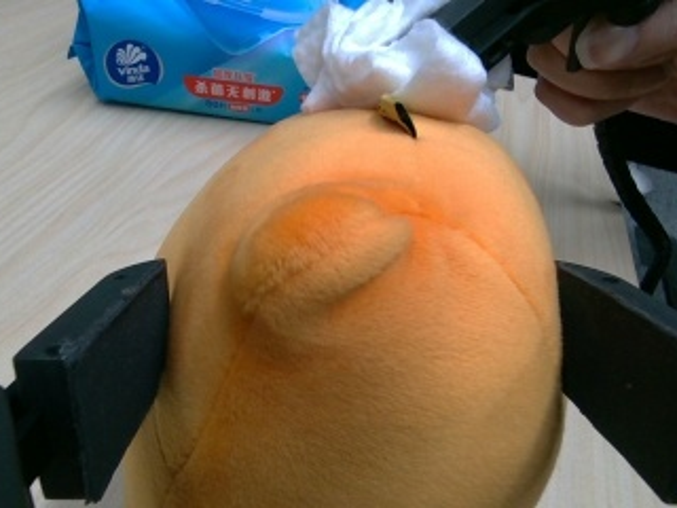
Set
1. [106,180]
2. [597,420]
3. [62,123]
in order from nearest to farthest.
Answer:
[597,420] < [106,180] < [62,123]

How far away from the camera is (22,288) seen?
189 mm

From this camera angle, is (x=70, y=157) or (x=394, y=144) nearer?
(x=394, y=144)

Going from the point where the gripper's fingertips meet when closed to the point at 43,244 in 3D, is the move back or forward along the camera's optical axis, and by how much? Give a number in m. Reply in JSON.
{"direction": "forward", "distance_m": 0.093}

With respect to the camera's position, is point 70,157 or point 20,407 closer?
point 20,407

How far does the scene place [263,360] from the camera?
7.1 cm

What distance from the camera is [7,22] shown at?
35.6 cm

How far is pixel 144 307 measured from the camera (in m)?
0.079

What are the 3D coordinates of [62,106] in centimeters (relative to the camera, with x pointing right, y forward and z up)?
(-17.8, 28.5, 9.5)

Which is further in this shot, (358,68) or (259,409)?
(358,68)

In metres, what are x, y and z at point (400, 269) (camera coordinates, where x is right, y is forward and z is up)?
(0.009, 0.070, -0.002)

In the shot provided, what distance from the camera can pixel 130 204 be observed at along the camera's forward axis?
9.17 inches

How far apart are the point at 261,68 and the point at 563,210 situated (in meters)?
0.200

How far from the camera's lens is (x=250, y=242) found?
72 millimetres

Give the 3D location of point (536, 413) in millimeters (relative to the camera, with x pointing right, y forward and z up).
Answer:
(33, 77, -26)

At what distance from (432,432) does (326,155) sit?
0.052 metres

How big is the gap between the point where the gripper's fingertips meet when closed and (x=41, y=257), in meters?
0.165

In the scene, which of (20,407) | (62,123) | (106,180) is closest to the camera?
(20,407)

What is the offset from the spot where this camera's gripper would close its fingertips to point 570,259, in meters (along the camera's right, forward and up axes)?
(0.120, 0.138, 0.005)

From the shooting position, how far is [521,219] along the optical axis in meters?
0.082

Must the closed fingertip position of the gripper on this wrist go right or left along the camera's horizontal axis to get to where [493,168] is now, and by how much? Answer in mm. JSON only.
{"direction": "right", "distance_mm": 24}

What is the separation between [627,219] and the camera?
0.940 feet

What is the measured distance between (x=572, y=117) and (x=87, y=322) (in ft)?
0.690

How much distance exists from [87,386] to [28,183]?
22.1 cm

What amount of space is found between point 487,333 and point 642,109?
199 millimetres

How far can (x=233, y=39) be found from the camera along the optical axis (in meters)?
0.263

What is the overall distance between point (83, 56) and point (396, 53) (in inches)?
9.85
